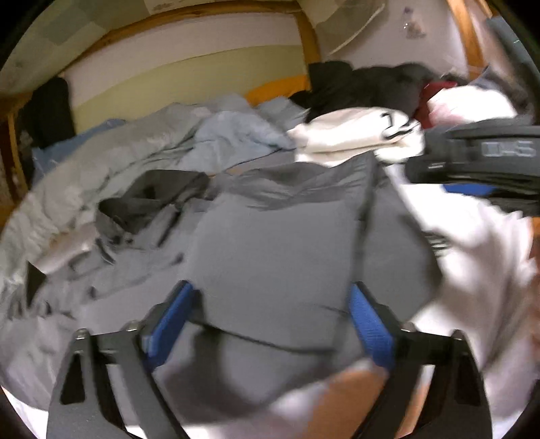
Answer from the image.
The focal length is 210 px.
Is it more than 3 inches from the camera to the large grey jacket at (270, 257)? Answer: Yes.
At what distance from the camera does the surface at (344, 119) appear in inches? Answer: 15.2
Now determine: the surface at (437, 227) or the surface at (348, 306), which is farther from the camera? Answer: surface at (437, 227)
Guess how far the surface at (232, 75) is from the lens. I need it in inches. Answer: 35.9
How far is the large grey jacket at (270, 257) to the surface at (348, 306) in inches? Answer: 2.2
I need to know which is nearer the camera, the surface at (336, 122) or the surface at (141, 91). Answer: surface at (336, 122)
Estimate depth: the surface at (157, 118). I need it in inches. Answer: 28.3
